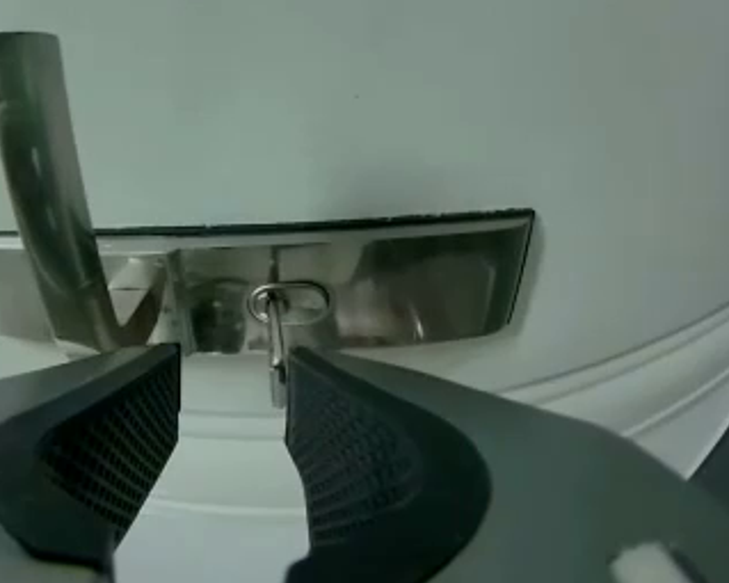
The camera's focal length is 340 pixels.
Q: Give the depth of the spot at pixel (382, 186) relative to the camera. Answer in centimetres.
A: The depth is 14.7 cm.
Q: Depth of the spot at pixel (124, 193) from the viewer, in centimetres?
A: It's roughly 11.8 cm from the lens.
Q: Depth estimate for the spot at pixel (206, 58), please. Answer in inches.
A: 3.9 in or so.
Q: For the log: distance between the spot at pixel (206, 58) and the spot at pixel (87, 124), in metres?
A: Just about 0.060 m.
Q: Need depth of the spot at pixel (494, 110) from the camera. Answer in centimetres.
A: Depth: 14.7 cm.
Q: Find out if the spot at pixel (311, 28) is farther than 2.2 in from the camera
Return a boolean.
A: true
